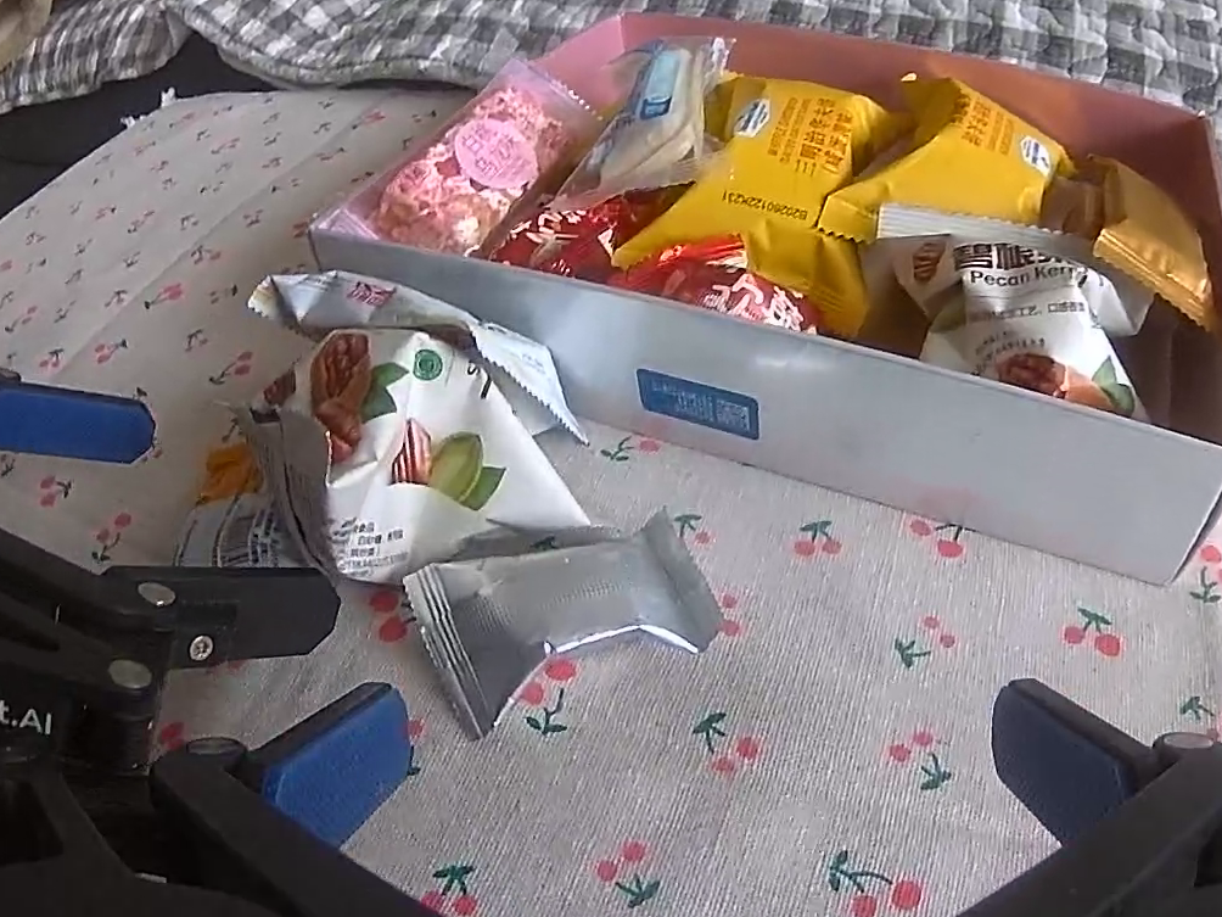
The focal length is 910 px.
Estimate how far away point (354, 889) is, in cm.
6.3
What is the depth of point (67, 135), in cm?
60.5
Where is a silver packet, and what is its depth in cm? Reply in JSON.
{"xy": [494, 620], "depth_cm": 17.8}
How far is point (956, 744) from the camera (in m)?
0.171
